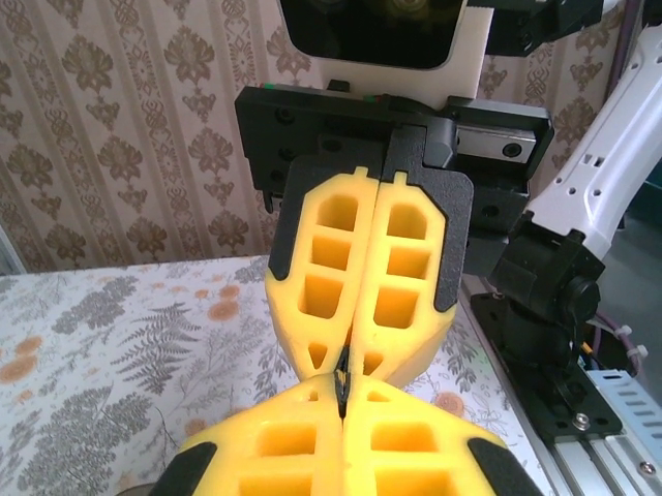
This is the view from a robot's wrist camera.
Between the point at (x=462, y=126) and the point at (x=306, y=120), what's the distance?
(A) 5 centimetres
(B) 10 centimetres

A

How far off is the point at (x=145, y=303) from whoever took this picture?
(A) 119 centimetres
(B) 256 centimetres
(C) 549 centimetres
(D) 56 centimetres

D

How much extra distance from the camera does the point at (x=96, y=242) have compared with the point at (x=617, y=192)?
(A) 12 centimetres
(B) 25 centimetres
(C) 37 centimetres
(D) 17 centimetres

C

